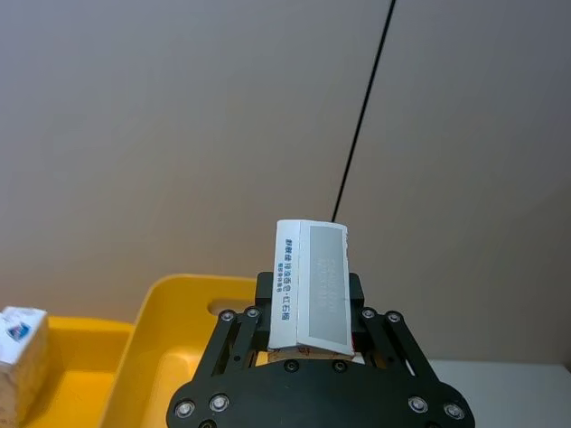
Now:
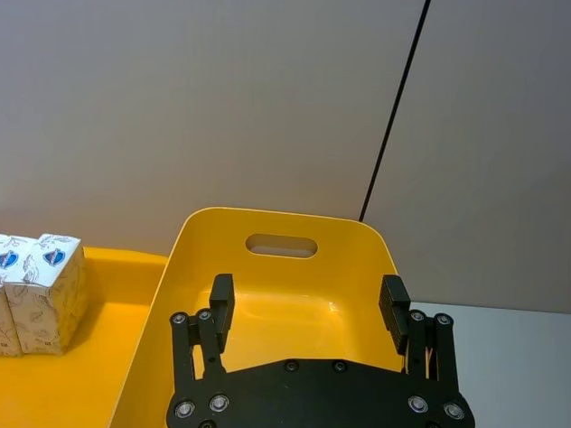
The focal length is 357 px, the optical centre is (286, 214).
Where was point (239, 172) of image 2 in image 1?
[202, 243]
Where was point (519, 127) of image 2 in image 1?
[442, 205]
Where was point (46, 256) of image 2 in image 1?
[10, 331]
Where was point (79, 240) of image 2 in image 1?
[44, 312]
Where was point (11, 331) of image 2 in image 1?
out of view
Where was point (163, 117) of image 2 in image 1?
[133, 197]
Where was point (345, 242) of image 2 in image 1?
hidden
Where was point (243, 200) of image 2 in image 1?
[205, 268]
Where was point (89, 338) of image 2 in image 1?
[48, 410]
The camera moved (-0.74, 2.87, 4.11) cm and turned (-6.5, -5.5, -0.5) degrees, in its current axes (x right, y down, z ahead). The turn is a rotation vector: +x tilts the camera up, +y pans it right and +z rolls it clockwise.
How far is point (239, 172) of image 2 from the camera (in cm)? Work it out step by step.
Match in image 1: (202, 243)
Lens distortion: small
Corrected for the turn = (202, 243) rotated by (6.5, 5.5, 0.5) degrees = (238, 202)
Parallax in y = 202 - 172 = 30 px
Pixels from centre = 202 - 214 = -12 px
Depth = (focal length * move down - pixels from centre * move ahead) / parallax = (357 * 2.87 - (-12) * 4.11) / 30 = (1024.59 - (-49.32)) / 30 = 1073.91 / 30 = 35.8 cm
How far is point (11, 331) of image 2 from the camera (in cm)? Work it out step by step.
Match in image 1: out of view, so can't triangulate
Depth ≈ 30.6 cm
